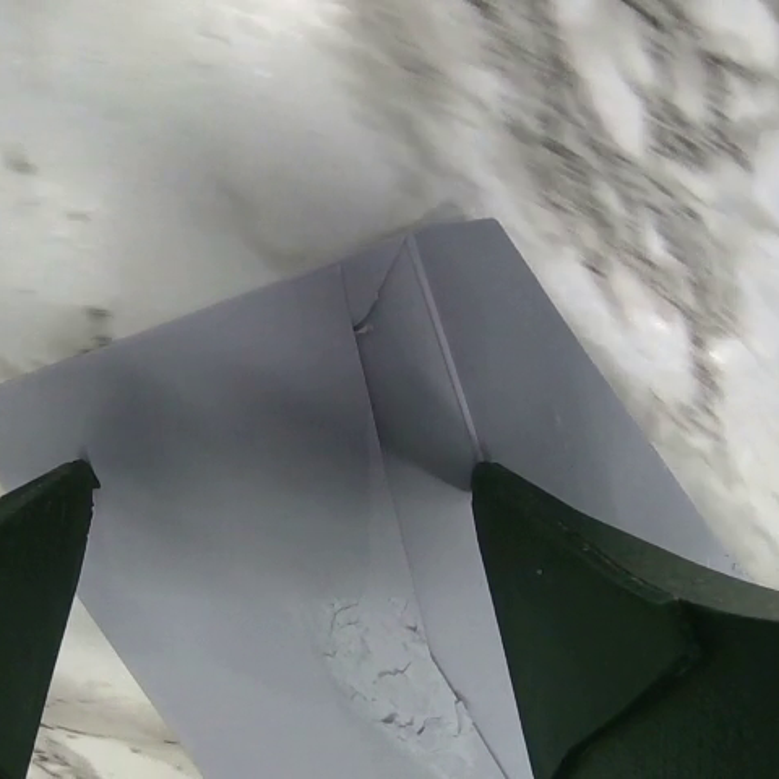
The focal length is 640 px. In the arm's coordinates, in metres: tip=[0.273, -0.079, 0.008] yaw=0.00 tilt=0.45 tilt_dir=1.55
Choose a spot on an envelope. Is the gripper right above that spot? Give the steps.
Envelope: pixel (283, 442)
Going straight down, the gripper lands at: (283, 477)
Offset right in the picture ≈ 0.000 m
Offset up in the picture ≈ 0.011 m
Picture right, in the arm's axes = (cos(yaw), sin(yaw)) = (cos(0.00), sin(0.00)) = (1.000, 0.000)
Picture up, in the arm's axes = (-sin(yaw), cos(yaw)) = (0.000, 1.000)
Move = offset right × picture right + offset up × picture up = 0.000 × (1.000, 0.000) + 0.011 × (0.000, 1.000) = (0.000, 0.011) m
Goal = tip + move = (0.273, -0.079) + (0.000, 0.011) = (0.273, -0.068) m
Length of the move = √(0.000² + 0.011²) = 0.011 m
Lined up (within 0.02 m)? 0.011 < 0.02, so yes
